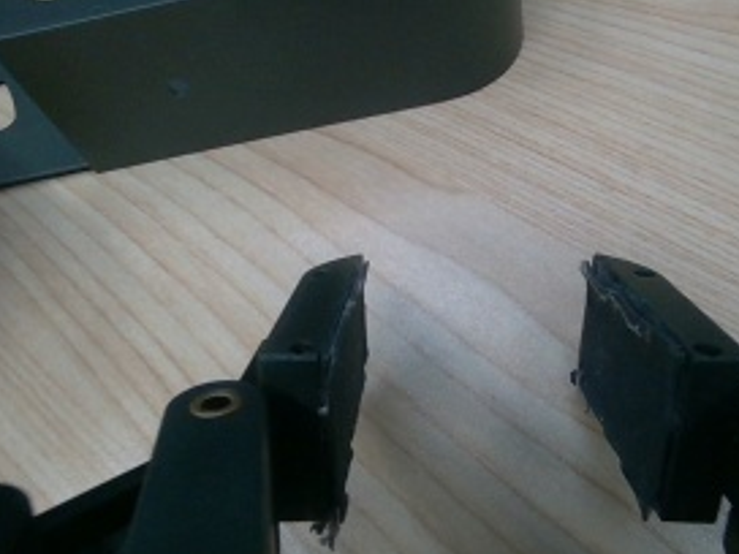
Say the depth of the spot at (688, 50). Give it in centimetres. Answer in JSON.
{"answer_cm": 14.5}
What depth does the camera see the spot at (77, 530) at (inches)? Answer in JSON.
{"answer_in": 2.5}
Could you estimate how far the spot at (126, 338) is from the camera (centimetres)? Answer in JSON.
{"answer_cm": 13.1}
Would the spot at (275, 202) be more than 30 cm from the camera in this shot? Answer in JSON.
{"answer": false}
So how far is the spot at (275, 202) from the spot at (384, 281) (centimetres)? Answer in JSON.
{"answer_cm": 3.7}
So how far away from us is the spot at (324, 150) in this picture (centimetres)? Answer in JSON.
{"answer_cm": 15.1}
